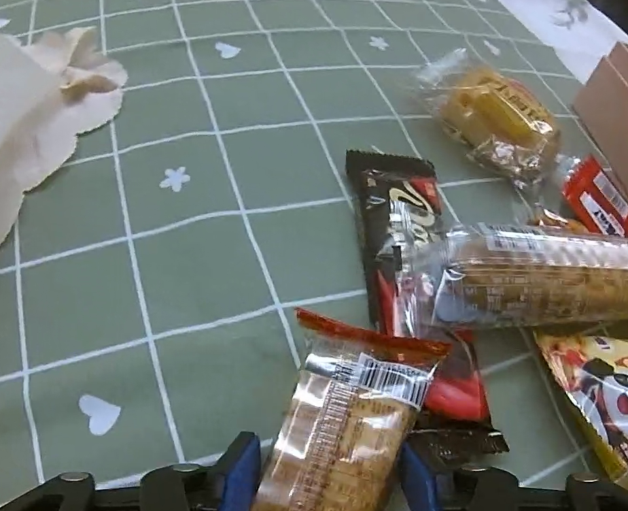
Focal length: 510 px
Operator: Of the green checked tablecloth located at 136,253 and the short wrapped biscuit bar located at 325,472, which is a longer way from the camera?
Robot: green checked tablecloth
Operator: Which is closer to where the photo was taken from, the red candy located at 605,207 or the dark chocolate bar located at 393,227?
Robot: dark chocolate bar
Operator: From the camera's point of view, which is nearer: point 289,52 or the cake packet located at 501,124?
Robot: cake packet located at 501,124
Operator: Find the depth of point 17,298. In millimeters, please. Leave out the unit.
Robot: 176
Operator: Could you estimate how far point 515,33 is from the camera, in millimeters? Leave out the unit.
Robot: 383
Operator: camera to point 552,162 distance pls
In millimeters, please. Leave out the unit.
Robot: 260
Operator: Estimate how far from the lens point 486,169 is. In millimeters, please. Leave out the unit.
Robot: 264
